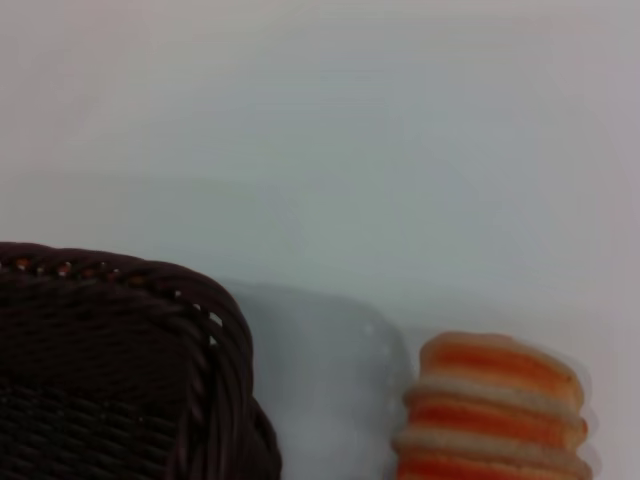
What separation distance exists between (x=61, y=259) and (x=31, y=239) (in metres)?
0.18

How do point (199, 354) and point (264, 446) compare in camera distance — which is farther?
point (264, 446)

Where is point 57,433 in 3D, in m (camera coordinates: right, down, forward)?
(-0.119, 0.085, 0.269)

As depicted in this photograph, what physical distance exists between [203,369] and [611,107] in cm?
21.9

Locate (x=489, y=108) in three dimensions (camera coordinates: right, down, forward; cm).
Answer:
(7.9, -6.5, 29.7)

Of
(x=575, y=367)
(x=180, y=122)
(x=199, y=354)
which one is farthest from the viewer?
(x=180, y=122)

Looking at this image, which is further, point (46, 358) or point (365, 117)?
point (365, 117)

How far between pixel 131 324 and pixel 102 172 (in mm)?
201

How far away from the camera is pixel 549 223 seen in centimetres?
25.5

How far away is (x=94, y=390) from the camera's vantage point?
0.27m

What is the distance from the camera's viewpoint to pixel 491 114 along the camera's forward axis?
29.5 cm

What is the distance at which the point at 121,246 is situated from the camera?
33.4 cm

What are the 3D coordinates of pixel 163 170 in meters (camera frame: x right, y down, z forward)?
(-0.095, -0.042, 0.355)

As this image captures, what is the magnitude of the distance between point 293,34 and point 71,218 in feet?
0.57

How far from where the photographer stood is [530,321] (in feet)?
0.77

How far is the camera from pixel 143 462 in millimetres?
249

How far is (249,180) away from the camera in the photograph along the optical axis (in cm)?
32.7

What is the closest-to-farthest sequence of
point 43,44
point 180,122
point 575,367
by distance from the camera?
point 575,367, point 180,122, point 43,44

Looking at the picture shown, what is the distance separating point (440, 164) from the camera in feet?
0.95

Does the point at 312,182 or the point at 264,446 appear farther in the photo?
the point at 312,182

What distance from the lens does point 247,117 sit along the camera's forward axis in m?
0.35

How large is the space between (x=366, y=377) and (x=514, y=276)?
0.07 m

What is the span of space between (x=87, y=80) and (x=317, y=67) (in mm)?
181
